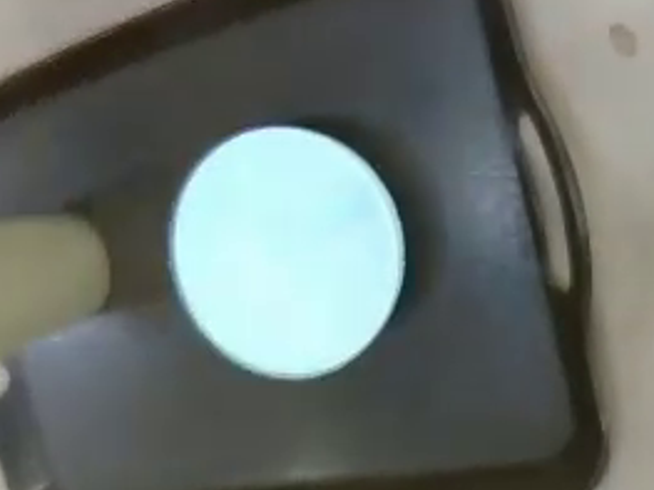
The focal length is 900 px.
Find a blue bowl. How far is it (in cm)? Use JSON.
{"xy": [289, 254], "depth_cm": 41.0}
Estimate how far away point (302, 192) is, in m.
0.401
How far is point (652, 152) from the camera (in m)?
0.402
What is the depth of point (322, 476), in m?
0.496
